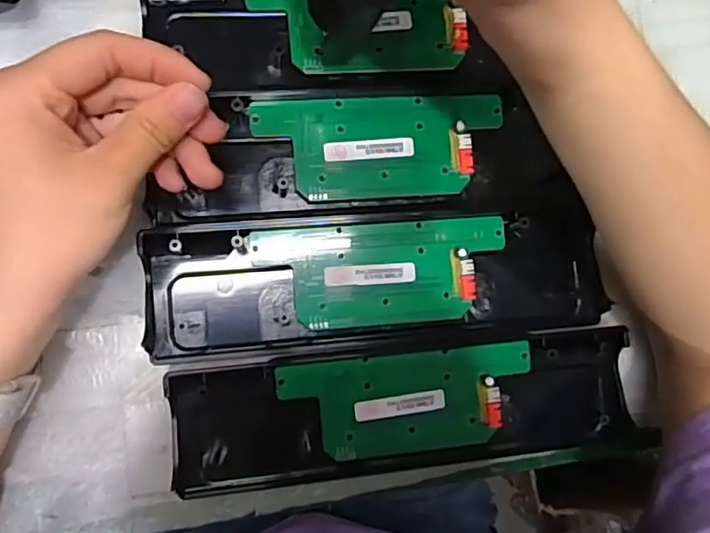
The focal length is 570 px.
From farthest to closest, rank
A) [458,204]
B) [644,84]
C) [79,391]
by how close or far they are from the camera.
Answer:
1. [458,204]
2. [79,391]
3. [644,84]

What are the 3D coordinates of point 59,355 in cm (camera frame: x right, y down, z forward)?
(-15.1, 4.5, 29.0)

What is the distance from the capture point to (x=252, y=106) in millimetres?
301

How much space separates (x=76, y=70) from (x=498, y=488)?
109.8 cm

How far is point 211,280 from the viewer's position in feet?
0.989

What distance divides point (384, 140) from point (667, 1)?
7.94 inches

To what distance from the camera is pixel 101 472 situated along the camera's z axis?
0.293m

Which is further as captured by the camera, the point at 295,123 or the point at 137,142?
the point at 295,123

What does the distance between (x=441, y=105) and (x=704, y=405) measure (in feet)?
0.657

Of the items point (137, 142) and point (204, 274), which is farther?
point (204, 274)

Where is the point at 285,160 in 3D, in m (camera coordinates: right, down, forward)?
(-0.038, -0.058, 0.311)

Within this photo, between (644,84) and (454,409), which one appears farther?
(454,409)

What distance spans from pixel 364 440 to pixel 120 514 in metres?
0.133

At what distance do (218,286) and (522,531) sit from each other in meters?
1.039

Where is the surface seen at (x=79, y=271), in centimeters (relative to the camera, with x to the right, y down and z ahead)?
(-10.7, 0.2, 22.1)

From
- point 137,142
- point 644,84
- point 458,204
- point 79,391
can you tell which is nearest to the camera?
point 644,84

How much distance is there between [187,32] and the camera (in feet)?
0.999

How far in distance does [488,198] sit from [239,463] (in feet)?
0.655

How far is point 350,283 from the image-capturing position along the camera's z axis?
30.4cm

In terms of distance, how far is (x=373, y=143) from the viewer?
309 mm

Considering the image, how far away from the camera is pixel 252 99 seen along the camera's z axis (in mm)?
301

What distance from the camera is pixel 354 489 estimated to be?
12.38 inches

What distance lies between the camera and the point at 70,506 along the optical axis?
0.961 feet
